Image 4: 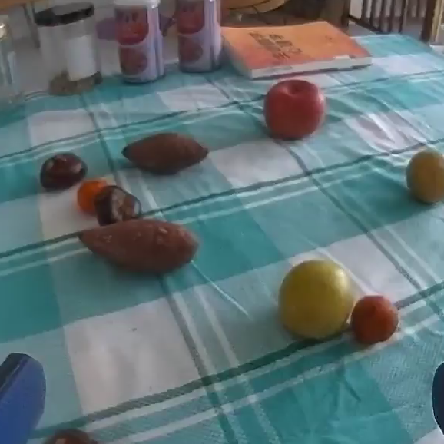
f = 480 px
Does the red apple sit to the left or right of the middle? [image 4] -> Right
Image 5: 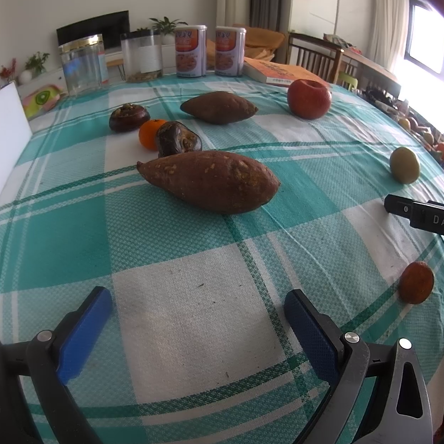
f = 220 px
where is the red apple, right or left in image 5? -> Right
